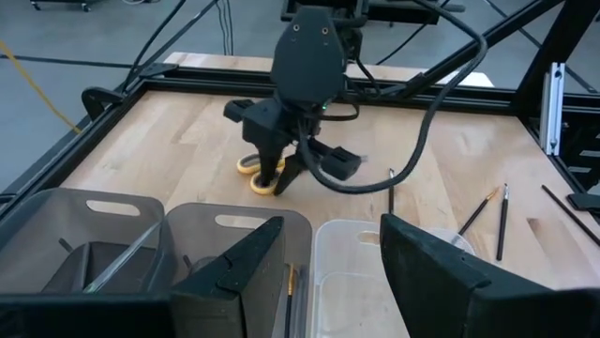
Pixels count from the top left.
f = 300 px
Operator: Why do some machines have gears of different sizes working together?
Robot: Gears of different sizes let a machine trade turning speed for turning force, or the other way round.
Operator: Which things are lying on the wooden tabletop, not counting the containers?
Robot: There is a pair of scissors, along with several thin brushes or dark sticks.
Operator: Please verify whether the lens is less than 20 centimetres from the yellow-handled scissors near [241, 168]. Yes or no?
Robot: no
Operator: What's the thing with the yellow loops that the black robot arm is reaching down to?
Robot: A pair of scissors
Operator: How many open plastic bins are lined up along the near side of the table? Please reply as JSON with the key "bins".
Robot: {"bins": 3}
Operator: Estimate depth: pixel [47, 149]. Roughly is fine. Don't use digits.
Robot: one hundred eighty-four centimetres
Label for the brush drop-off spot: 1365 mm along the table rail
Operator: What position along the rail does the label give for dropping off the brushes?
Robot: The label gives 1365 mm along the table rail.
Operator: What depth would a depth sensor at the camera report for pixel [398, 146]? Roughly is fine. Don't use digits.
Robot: forty-nine centimetres
